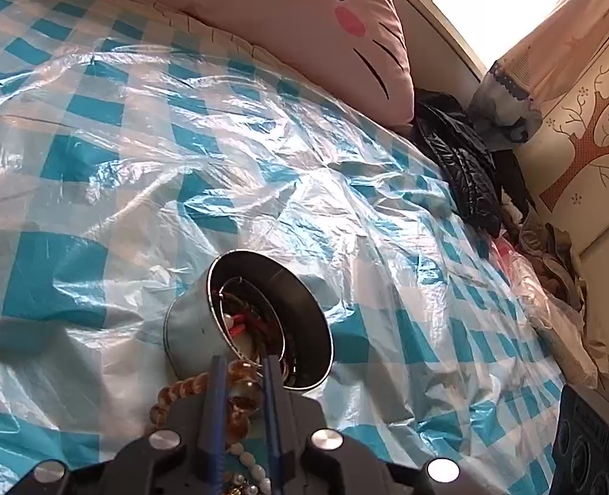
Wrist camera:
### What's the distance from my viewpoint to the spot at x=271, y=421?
84 mm.

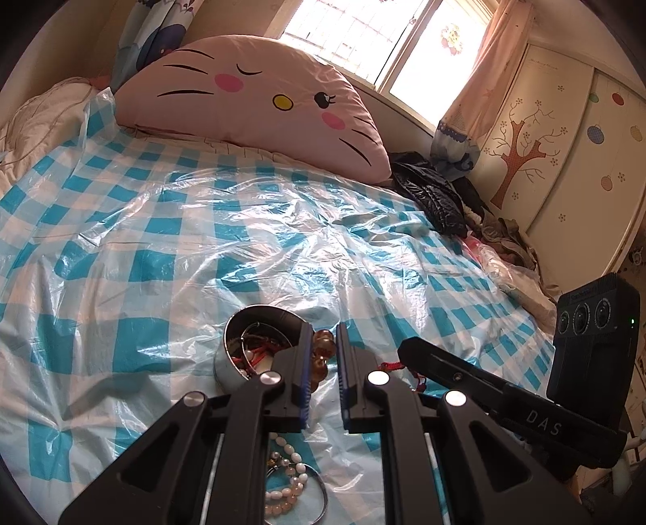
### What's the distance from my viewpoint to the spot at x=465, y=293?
569 mm.

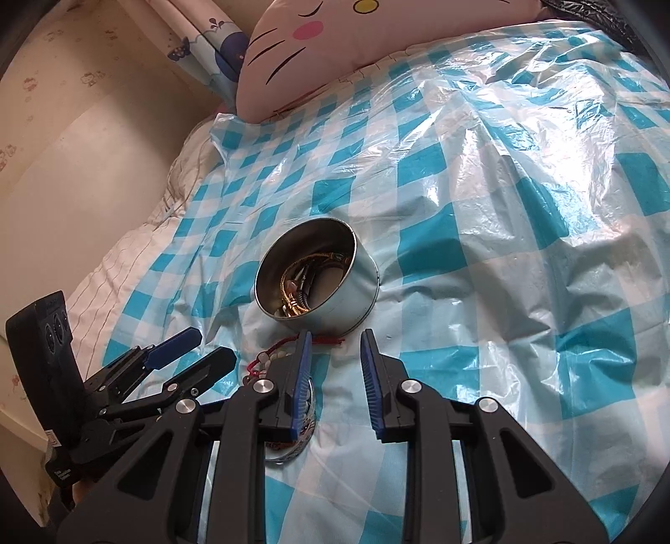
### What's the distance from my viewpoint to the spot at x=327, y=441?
147 mm.

